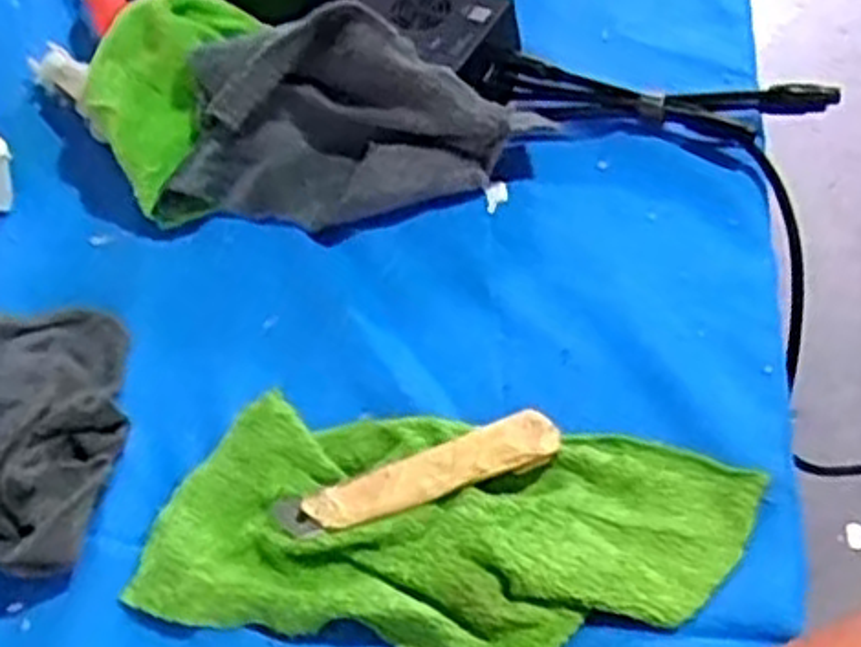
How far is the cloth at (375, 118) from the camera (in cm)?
50.8
